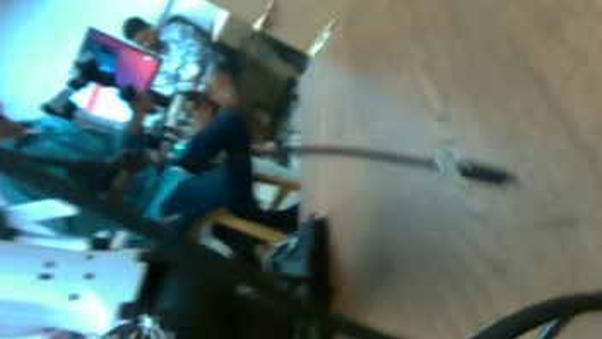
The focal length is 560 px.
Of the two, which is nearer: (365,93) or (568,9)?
(568,9)

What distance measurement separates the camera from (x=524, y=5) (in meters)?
0.43

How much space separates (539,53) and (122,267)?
35.5 centimetres

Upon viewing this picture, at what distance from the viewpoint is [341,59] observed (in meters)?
0.82

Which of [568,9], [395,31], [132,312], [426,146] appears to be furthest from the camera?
[395,31]

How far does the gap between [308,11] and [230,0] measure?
4.94 inches

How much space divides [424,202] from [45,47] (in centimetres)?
360.9

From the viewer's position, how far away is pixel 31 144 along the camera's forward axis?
1.89 metres

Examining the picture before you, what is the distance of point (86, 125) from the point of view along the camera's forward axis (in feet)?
6.79

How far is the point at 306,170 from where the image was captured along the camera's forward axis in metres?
0.76

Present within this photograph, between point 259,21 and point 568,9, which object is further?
point 259,21

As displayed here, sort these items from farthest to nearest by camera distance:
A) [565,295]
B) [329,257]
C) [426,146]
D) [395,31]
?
[395,31]
[329,257]
[426,146]
[565,295]

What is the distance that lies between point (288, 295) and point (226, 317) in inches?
2.66

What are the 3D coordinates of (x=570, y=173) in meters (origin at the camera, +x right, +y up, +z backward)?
(0.162, -0.003, -0.315)

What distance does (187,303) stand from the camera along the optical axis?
1.439 ft

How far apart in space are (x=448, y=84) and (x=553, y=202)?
20.4cm

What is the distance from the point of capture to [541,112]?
36.1cm

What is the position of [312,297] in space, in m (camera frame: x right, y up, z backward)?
(0.013, -0.122, -0.542)

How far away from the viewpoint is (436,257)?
409 millimetres

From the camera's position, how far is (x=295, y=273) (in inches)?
22.93

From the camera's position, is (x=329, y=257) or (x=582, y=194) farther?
(x=329, y=257)

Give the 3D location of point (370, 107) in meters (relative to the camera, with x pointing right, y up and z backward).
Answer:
(0.082, 0.073, -0.646)

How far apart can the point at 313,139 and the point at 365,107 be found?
0.14 metres
